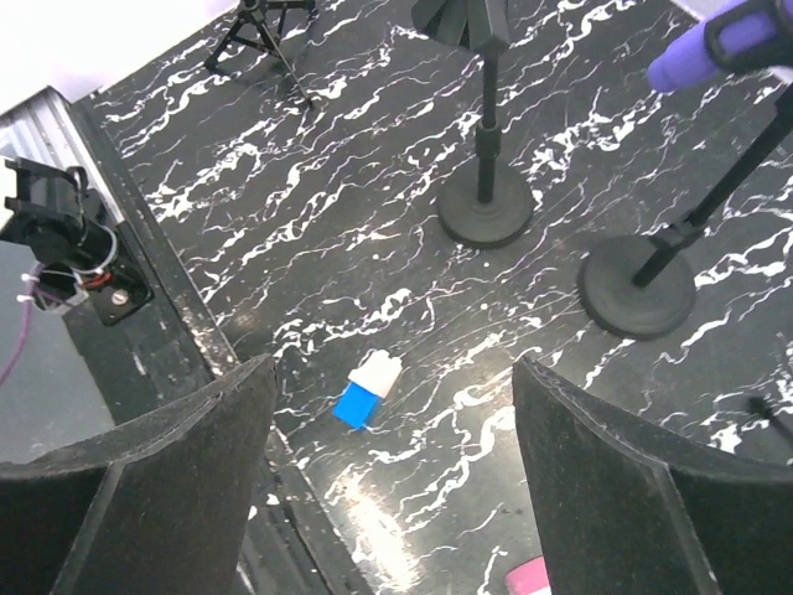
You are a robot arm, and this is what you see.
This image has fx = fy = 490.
### If a marble started at the purple microphone and rolled straight toward the left edge of the photo, would it cross the photo's centre line?
(a) yes (b) no
(a)

### Would taping a card over the left half of the image leave the purple microphone mostly uncovered?
(a) no (b) yes
(b)

### If the hand sits mid-frame, which side of it, left or right, has more room to spare because of the round-based stand at (635, 312)?
(a) left (b) right
(a)

### In an upside-down mirrored copy of this picture, flipped only top to bottom, which half holds the round-based stand at (635, 312): right or left?
(a) left (b) right
(b)

